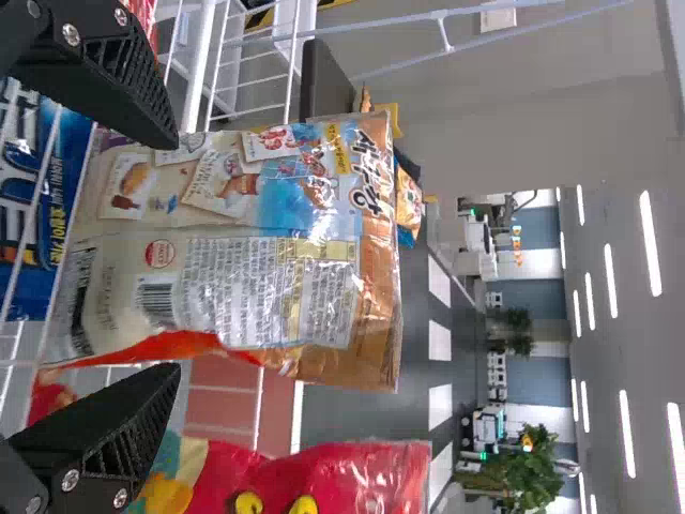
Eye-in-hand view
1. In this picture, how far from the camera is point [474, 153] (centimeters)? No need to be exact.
167 centimeters.
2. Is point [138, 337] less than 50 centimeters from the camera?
Yes.
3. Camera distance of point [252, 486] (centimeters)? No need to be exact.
21 centimeters.
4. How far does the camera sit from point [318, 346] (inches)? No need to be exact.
9 inches.
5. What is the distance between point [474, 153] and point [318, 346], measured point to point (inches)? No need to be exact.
63 inches.
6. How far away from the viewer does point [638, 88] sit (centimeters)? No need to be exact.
126 centimeters.
